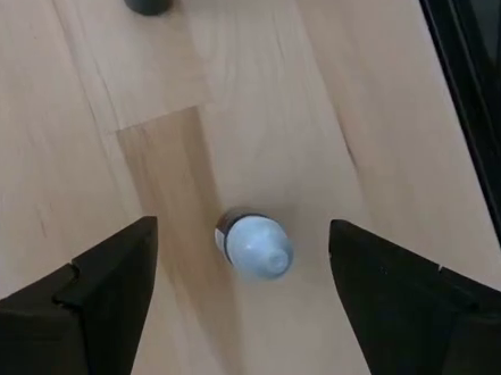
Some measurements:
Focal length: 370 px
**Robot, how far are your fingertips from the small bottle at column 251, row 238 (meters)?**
~0.009 meters

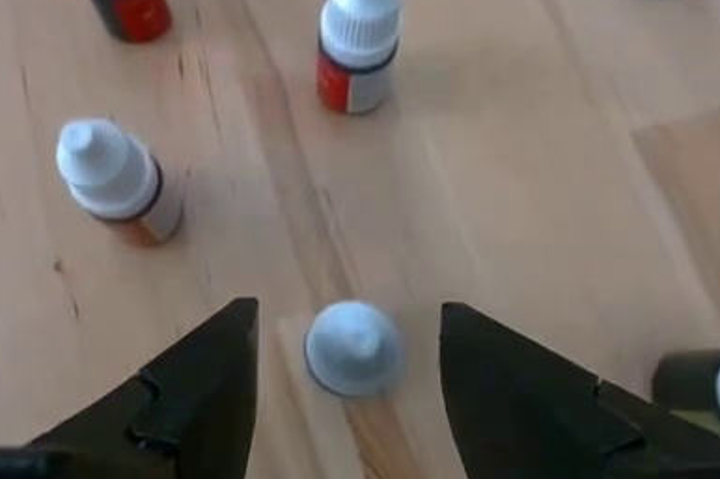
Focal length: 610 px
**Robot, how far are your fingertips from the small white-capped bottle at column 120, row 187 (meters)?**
~0.054 meters

